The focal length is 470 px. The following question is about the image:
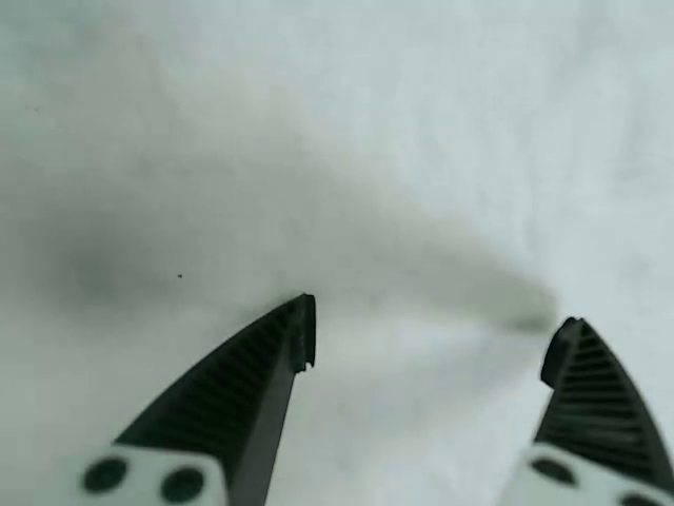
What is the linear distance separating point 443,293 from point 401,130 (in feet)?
0.135

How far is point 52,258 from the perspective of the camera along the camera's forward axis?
0.374ft

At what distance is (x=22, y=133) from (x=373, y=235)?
0.080 metres

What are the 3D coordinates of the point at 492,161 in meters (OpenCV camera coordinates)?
(0.032, -0.020, 0.104)

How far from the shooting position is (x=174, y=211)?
0.358 ft

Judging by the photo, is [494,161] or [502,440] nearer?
[494,161]

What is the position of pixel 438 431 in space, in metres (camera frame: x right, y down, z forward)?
(0.026, 0.050, 0.133)

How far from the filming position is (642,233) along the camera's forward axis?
0.111 m

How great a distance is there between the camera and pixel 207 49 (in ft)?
0.315

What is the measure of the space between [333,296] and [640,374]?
3.31 inches

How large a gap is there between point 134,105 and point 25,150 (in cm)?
2.7

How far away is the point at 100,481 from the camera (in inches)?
2.79

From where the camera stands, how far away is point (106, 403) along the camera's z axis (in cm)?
13.0

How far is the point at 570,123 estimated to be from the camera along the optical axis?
10.1 cm

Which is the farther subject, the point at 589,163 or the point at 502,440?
the point at 502,440

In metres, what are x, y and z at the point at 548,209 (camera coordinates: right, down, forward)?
(0.046, -0.010, 0.109)

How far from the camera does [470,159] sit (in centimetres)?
10.4

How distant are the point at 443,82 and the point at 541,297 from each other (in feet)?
0.187

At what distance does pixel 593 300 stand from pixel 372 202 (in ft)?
0.198

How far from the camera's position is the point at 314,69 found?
3.83 inches
